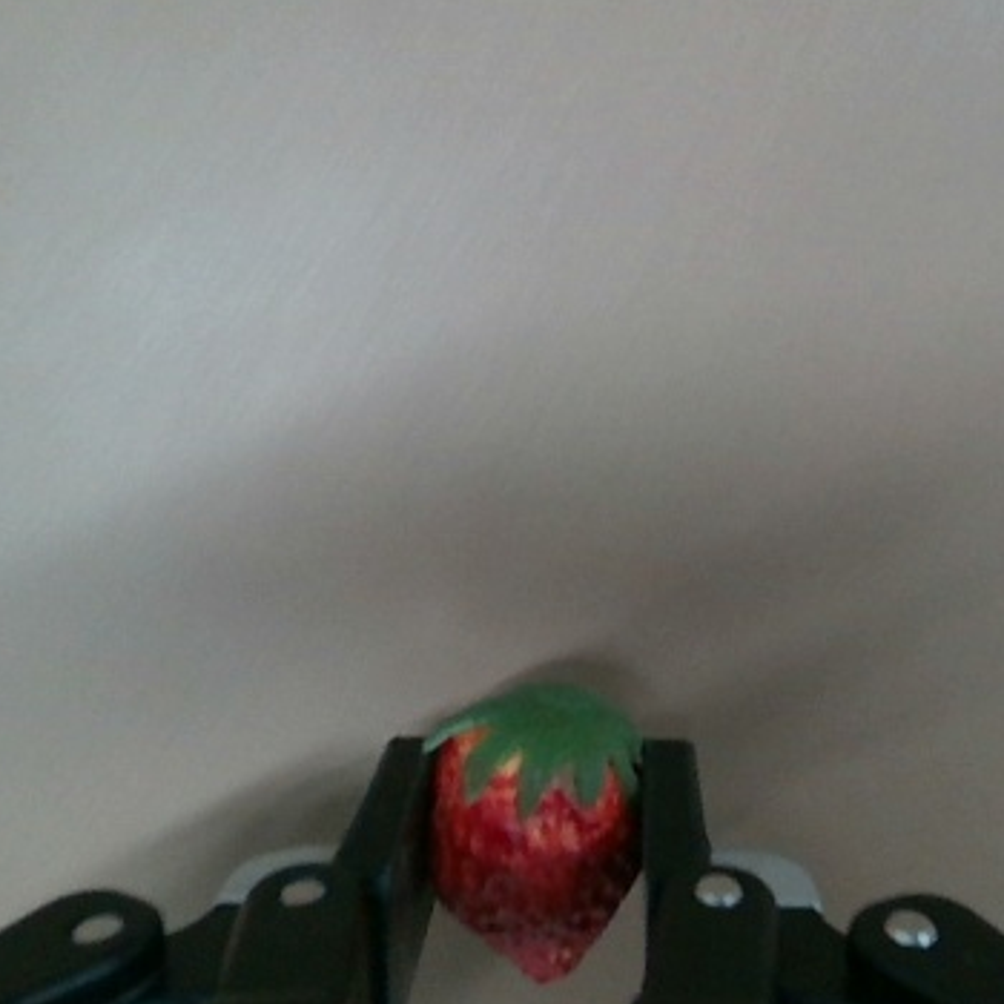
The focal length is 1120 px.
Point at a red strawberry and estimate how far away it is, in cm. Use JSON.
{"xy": [534, 816], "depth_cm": 14.0}
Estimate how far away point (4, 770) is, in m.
0.16
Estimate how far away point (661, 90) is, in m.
0.18
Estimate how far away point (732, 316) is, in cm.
18.0
